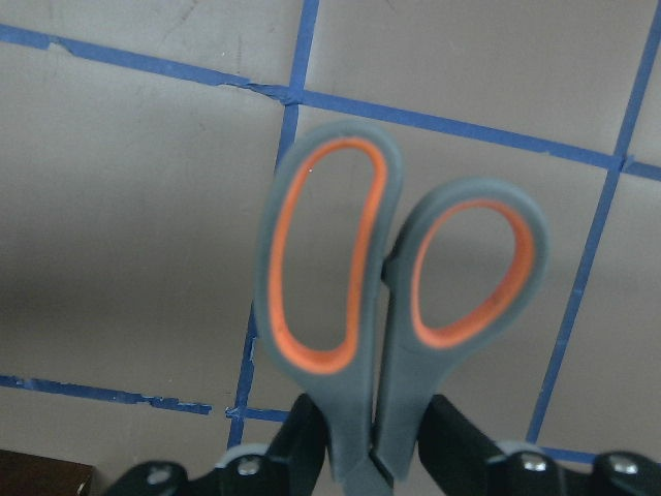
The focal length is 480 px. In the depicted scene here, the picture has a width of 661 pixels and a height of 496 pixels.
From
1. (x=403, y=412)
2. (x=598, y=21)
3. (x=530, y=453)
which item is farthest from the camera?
(x=598, y=21)

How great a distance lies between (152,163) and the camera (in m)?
0.326

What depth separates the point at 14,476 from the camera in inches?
13.41

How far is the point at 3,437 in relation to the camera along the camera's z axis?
360mm

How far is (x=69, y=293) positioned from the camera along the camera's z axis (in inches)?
13.43

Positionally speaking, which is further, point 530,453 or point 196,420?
point 196,420

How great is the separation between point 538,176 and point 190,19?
26.3 centimetres

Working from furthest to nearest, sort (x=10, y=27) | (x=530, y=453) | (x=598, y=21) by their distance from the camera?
1. (x=598, y=21)
2. (x=10, y=27)
3. (x=530, y=453)

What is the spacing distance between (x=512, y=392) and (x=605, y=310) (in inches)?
3.81

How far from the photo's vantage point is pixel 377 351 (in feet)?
0.716

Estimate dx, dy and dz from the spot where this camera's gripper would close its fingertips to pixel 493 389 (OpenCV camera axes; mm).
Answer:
(115, 54, 222)

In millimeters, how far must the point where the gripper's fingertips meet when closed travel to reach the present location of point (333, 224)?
200

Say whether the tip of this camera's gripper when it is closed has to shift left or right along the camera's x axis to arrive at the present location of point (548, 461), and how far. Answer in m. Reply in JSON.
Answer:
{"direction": "right", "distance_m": 0.035}

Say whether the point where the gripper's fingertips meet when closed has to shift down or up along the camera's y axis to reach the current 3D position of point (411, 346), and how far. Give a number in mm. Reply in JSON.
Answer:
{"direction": "up", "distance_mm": 30}

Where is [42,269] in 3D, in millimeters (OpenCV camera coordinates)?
(-204, 14, 336)

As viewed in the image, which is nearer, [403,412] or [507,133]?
[403,412]

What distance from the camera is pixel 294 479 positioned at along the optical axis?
0.112 metres

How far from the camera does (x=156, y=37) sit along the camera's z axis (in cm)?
31.0

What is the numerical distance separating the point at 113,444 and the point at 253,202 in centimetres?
21.8

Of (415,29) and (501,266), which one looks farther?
(501,266)

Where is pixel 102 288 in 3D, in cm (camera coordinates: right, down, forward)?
(-16.5, 2.8, 34.2)

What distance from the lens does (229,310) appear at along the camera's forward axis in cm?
35.2

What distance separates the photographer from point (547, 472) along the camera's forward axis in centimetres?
10.4

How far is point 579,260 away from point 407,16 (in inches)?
8.65

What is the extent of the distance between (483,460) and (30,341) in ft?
1.137

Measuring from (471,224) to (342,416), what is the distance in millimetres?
243

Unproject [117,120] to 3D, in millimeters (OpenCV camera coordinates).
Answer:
(-144, -86, 319)
